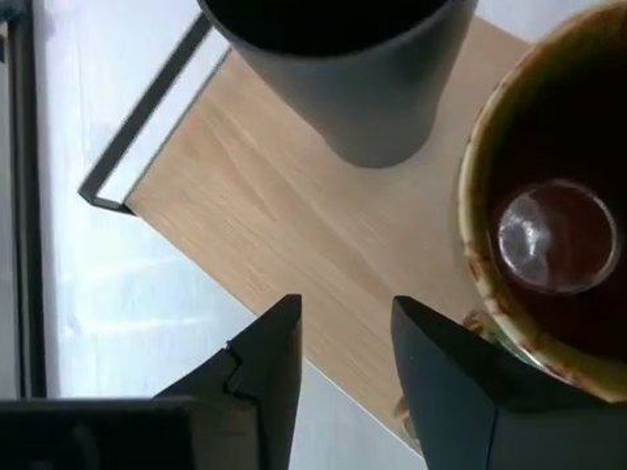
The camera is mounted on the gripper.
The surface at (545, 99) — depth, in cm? It's roughly 12.4 cm from the lens.
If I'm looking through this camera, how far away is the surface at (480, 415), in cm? The camera is 6.1 cm from the surface at (480, 415).
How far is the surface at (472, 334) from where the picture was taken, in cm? Close to 8.0 cm.
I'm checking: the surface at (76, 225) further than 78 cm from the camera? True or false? False
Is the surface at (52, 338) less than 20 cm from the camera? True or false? False
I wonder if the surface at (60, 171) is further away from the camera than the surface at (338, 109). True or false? True
